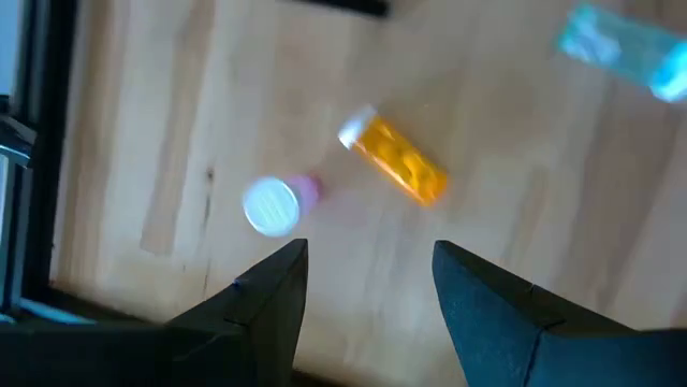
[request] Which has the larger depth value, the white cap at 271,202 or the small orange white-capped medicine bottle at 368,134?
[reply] The small orange white-capped medicine bottle is farther.
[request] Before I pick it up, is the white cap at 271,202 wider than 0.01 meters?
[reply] Yes.
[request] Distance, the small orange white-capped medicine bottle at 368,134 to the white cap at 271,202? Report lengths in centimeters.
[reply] My estimate is 7.1 centimeters.
